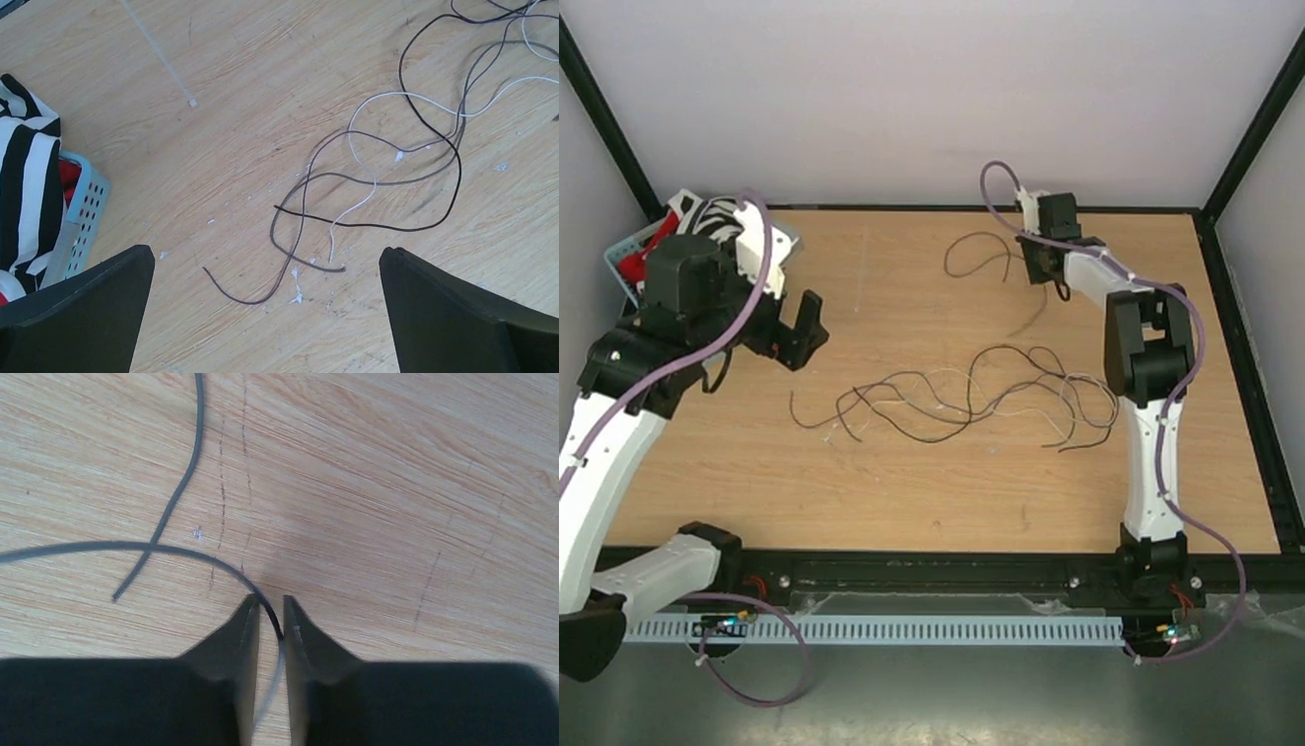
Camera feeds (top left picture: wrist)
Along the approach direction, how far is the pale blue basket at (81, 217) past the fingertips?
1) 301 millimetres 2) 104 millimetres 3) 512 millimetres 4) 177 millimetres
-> 4) 177 millimetres
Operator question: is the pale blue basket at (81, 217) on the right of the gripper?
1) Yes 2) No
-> 2) No
